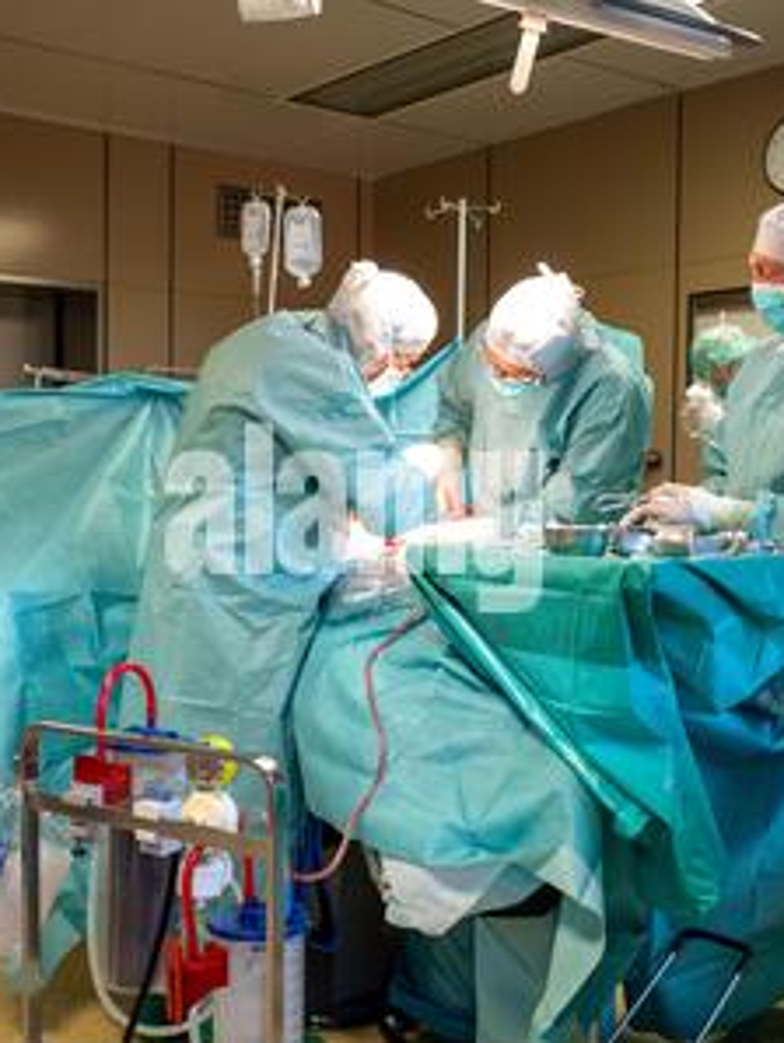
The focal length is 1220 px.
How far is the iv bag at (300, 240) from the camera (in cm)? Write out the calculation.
Opposite edges: (302, 201), (302, 289)
Physical size ≈ 23.7 cm
Apparent size = 289 − 201 = 88 px
Depth = focal length × physical size / apparent size = 1220 × 23.7 / 88 = 328.6 cm
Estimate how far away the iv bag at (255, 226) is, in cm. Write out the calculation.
Opposite edges: (255, 196), (255, 266)
Physical size ≈ 19.1 cm
Apparent size = 266 − 196 = 70 px
Depth = focal length × physical size / apparent size = 1220 × 19.1 / 70 = 332.9 cm
